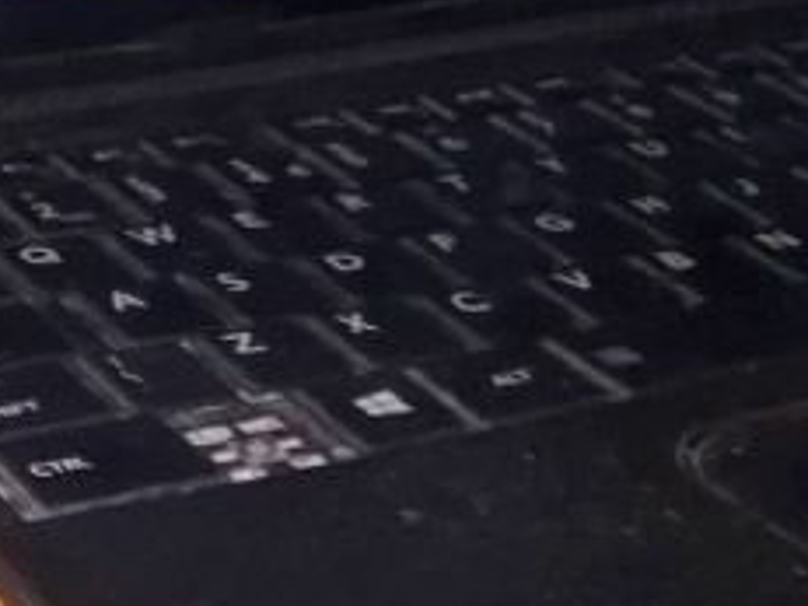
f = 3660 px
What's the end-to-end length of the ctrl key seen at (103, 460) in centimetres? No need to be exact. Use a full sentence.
In real life, the ctrl key seen at (103, 460) is about 2 cm long.
